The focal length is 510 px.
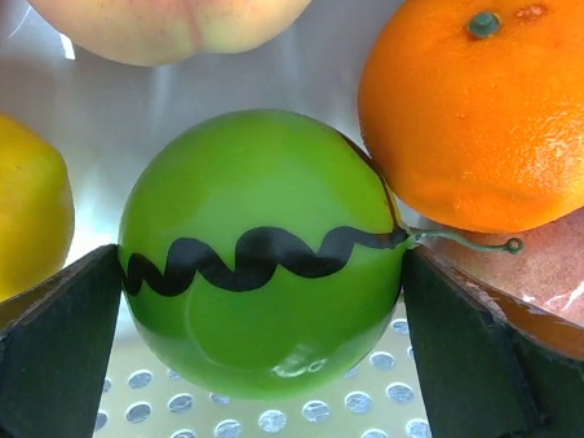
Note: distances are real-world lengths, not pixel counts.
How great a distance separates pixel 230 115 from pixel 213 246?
1.39 inches

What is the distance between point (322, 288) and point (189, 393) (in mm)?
88

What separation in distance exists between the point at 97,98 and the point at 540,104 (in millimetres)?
127

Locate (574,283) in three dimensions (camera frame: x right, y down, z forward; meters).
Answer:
(0.088, 0.020, 0.163)

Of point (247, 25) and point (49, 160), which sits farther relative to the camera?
point (49, 160)

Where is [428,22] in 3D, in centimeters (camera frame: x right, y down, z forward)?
(3.3, -4.8, 12.2)

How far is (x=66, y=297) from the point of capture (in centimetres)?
9.7

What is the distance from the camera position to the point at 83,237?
17.9cm

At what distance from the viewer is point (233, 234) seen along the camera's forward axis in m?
0.107

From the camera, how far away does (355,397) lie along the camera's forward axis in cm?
17.4

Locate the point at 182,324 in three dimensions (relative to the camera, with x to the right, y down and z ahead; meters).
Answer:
(-0.024, 0.023, 0.112)

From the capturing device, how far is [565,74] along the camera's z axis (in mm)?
111

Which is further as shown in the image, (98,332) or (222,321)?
(222,321)

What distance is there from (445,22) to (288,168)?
0.053m

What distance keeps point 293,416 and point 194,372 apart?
0.064m

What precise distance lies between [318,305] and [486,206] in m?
0.052

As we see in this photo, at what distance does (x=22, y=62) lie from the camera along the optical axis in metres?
0.148

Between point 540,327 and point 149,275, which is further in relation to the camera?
point 149,275

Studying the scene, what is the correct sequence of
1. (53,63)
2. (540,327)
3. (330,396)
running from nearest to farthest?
(540,327) → (53,63) → (330,396)

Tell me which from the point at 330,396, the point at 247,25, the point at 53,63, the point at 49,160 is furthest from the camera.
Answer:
the point at 330,396

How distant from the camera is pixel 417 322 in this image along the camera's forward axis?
0.090 metres

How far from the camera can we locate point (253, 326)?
0.110 metres

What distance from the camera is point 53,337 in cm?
8.0
